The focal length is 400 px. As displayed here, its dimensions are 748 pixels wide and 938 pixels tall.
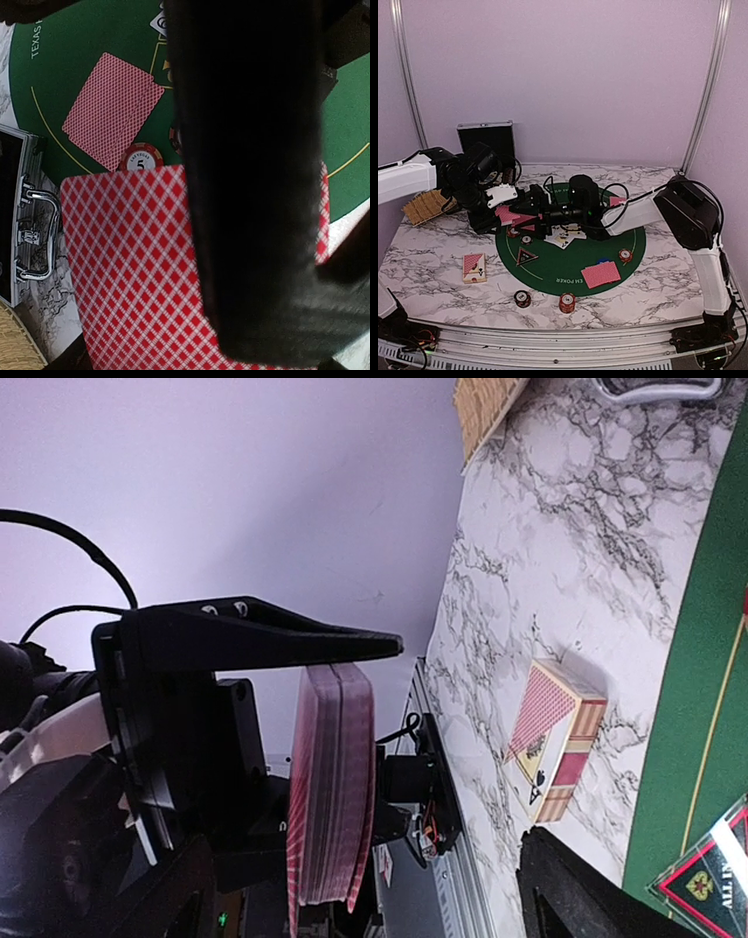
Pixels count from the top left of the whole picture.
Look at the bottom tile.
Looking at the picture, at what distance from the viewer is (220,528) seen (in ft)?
1.730

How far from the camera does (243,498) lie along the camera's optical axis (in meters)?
0.507

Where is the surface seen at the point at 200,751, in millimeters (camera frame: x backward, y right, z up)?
(-138, -61, -36)

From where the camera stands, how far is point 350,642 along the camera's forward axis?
119mm

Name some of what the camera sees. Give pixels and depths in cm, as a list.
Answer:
- deck (333, 787): 8.8 cm

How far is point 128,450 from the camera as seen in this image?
44.9 cm

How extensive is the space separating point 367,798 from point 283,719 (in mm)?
654

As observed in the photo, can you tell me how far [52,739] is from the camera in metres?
0.097

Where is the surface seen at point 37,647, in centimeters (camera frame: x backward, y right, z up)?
(-19.3, -20.2, 0.5)

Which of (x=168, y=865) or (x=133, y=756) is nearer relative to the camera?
(x=168, y=865)

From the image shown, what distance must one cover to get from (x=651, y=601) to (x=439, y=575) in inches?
16.74

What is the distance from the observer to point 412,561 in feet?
1.868

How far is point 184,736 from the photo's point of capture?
0.422ft

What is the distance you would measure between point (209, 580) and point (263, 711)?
264 mm

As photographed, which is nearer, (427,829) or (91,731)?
(91,731)

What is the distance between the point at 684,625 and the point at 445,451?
0.426 metres

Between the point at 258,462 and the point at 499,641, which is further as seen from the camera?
the point at 258,462

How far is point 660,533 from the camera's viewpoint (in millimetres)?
159
